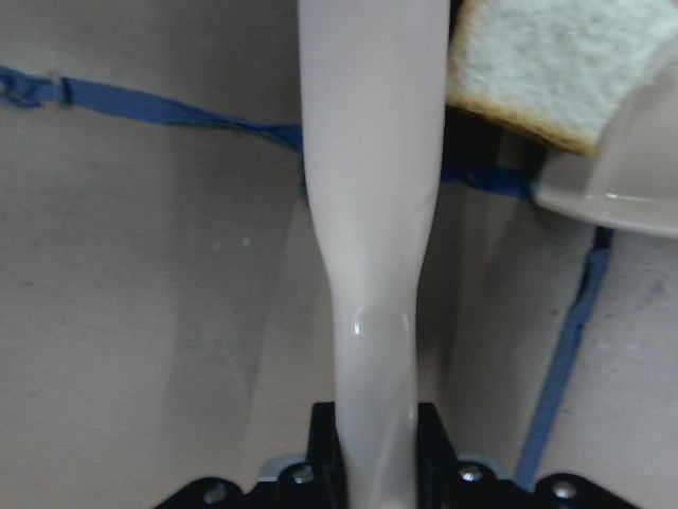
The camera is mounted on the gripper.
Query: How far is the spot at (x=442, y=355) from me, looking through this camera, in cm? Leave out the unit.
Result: 20.1
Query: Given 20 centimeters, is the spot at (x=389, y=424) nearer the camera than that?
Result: Yes
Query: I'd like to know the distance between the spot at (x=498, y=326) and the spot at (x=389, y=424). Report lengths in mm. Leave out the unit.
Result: 85
